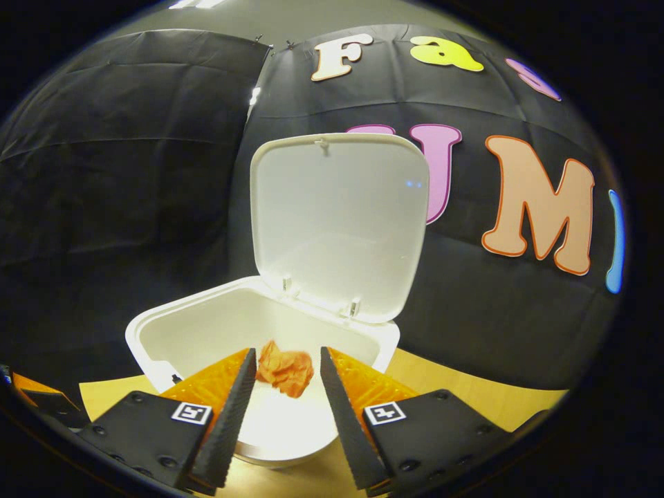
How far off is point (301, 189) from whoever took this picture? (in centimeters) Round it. 27 centimeters
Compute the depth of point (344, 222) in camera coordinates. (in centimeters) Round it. 25 centimeters
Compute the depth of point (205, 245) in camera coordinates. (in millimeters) 962 millimeters
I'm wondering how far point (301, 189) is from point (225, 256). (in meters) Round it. 0.93 meters
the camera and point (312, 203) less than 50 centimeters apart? Yes
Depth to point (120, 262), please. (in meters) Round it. 0.60 meters
